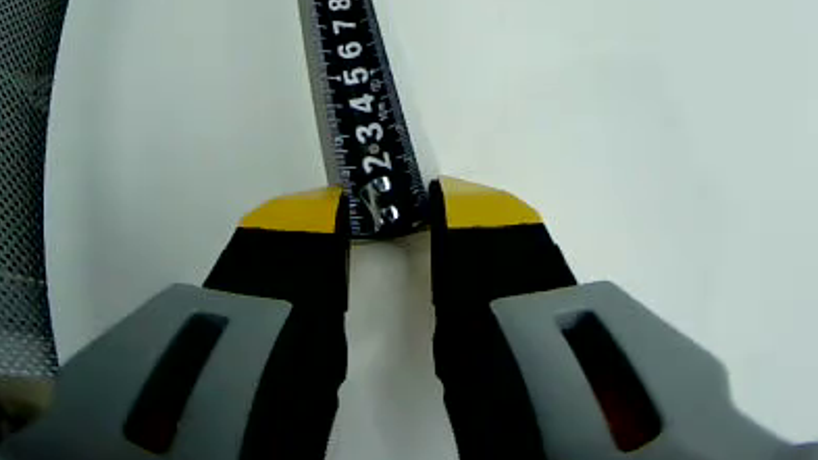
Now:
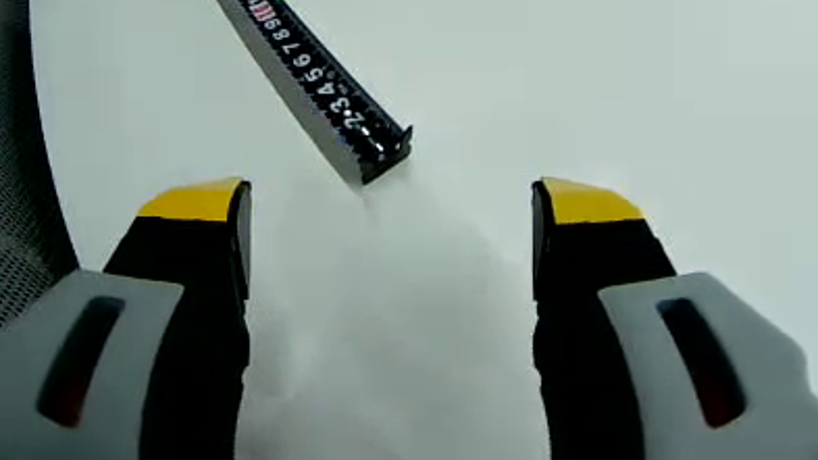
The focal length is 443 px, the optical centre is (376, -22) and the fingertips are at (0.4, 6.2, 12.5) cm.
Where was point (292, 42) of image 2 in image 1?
[349, 19]
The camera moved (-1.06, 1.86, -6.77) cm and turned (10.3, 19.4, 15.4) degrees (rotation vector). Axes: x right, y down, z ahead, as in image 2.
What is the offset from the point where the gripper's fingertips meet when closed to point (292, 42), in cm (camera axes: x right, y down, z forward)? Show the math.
Match in image 1: (349, 19)
Lens distortion: small
Corrected for the turn = (349, 19) rotated by (-10.3, -19.4, -15.4) degrees = (212, 136)
Disparity in y = 136 - 42 = 94 px
Pixels from centre = 136 - (-22) = 158 px
Depth = (focal length * move down - pixels from centre * move ahead) / disparity = (443 * 1.86 - 158 * (-6.77)) / 94 = (823.98 - (-1069.66)) / 94 = 1893.64 / 94 = 20.1 cm
Right of the camera = (x - centre x) * depth / focal length = (292 - 376) * 20.1 / 443 = -3.8 cm
Down from the camera = (y - centre y) * depth / focal length = (42 - (-22)) * 20.1 / 443 = 2.9 cm
From the fingertips = (right, down, depth) - fingertips = (-3.8, 2.9, 20.1) - (0.4, 6.2, 12.5) = (-4.2, -3.3, 7.6) cm
Would closing now pinch that exact spot? no
